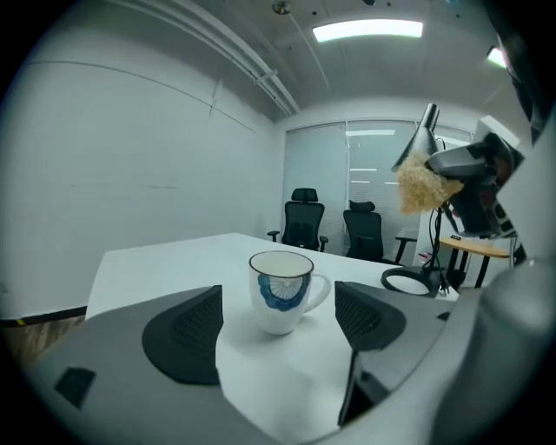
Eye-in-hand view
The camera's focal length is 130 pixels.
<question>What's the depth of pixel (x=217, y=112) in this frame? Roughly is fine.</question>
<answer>131 cm</answer>
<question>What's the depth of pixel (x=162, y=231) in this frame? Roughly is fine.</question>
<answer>104 cm</answer>
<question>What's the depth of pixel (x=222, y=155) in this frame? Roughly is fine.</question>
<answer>152 cm</answer>
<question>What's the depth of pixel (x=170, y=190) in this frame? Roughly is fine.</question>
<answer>107 cm</answer>
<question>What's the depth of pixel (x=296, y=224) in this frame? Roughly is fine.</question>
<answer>171 cm</answer>
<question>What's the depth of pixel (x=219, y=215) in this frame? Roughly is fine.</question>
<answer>161 cm</answer>
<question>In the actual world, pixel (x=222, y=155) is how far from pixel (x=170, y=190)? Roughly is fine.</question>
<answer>80 cm</answer>
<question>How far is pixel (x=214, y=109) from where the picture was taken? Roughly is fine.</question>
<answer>126 cm</answer>
